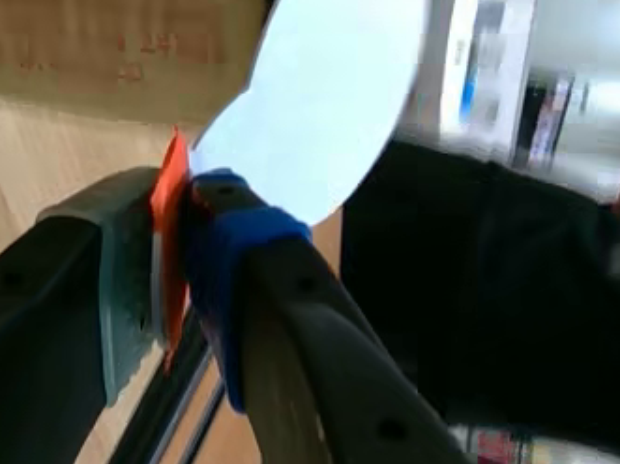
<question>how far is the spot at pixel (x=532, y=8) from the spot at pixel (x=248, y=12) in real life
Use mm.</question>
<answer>2454 mm</answer>
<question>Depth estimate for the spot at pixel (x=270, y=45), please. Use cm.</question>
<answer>14.9 cm</answer>
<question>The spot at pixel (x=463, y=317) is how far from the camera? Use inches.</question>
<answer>36.1 in</answer>
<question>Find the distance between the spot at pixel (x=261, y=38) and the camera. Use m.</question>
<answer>0.145 m</answer>
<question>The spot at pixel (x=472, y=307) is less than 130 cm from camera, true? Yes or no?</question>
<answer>yes</answer>
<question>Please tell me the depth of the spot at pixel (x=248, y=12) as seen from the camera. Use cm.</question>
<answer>14.1 cm</answer>
